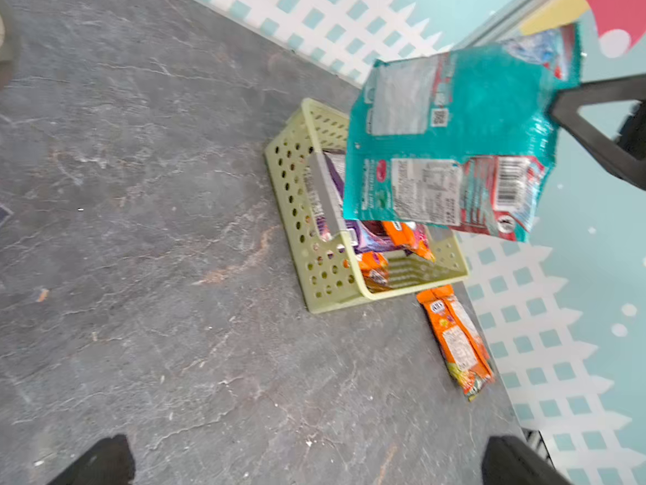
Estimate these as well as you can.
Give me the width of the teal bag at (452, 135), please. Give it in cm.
Something like 15.4 centimetres.
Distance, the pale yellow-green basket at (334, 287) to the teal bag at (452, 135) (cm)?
About 16.7 centimetres, straight-line.
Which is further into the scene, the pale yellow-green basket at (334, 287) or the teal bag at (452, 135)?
The pale yellow-green basket.
